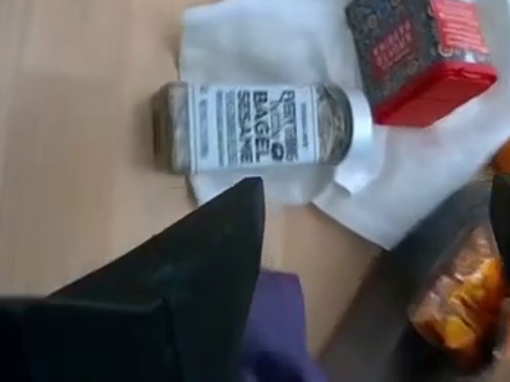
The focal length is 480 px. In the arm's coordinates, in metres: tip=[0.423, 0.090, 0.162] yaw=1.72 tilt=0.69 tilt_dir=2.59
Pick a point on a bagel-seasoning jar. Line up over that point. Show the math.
Bagel-seasoning jar: pixel (250, 128)
Going straight down, the gripper lands at: (197, 196)
Gap right in the image ≈ 0.014 m
Gap up in the image ≈ 0.033 m
Image right, in the arm's axes = (cos(yaw), sin(yaw)) = (cos(1.72), sin(1.72)) = (-0.149, 0.989)
Image up, in the arm's axes = (-sin(yaw), cos(yaw)) = (-0.989, -0.149)
Move = gap right × image right + gap up × image up = 0.014 × (-0.149, 0.989) + 0.033 × (-0.989, -0.149) = (-0.035, 0.009) m
Target = tip + move = (0.423, 0.090) + (-0.035, 0.009) = (0.388, 0.099) m
Length of the move = √((-0.035)² + 0.009²) = 0.036 m
Lined up to begin with (within 0.02 m)? 0.036 ≥ 0.02, so no
